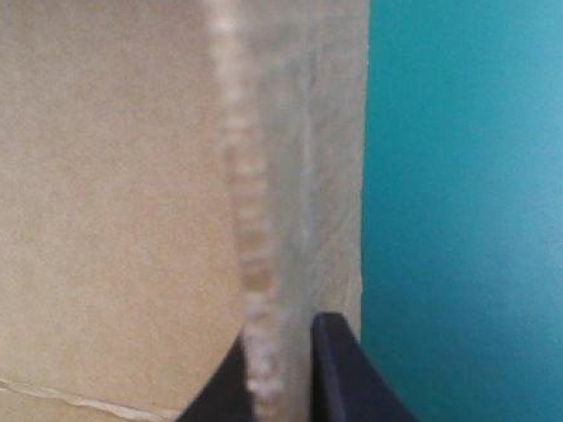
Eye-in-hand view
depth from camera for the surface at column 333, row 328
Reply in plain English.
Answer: The surface at column 333, row 328 has a depth from the camera of 4.3 in.
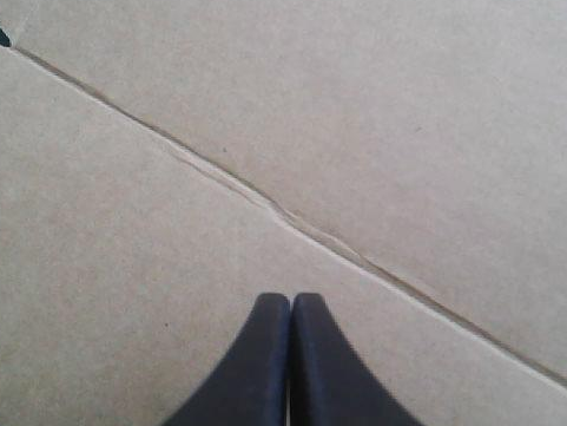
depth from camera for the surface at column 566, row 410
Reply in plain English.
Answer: The surface at column 566, row 410 has a depth from the camera of 7.7 in.
